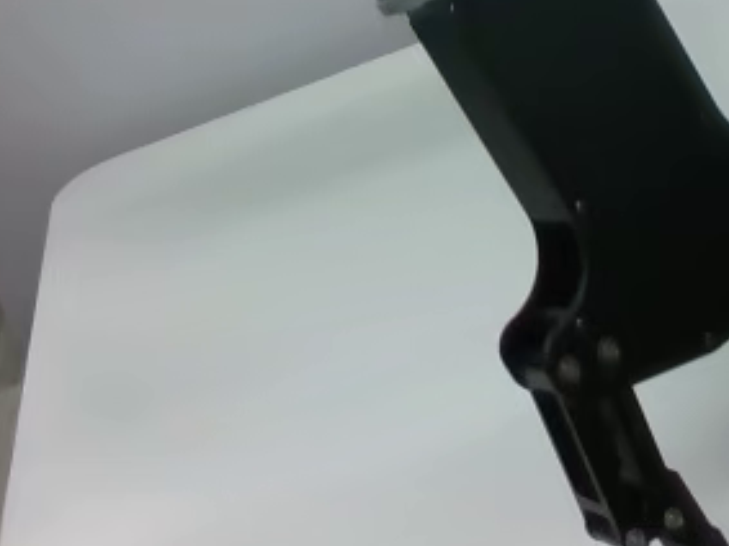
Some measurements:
(1) What's the 3D distance point (x=104, y=271) to point (x=233, y=153)? Answer in m.
Solution: approx. 0.09 m
(2) Estimate the distance from the camera to point (x=400, y=433). Answer in m.
Solution: approx. 0.51 m
(3) How far is point (x=104, y=271) from where the picture was taken? Answer in m.
Solution: approx. 0.68 m
(4) Using depth, how far is point (x=338, y=475) from point (x=426, y=441)? Answer in m.
Solution: approx. 0.03 m
(5) Quick one: depth of point (x=207, y=518)? Answer in m.
Solution: approx. 0.51 m
(6) Between point (x=400, y=433) and point (x=246, y=186), how far is it? Answer in m.
Solution: approx. 0.22 m
(7) I'm trying to figure out if point (x=338, y=475) or point (x=233, y=153) is closer to the camera. Which?
Solution: point (x=338, y=475)
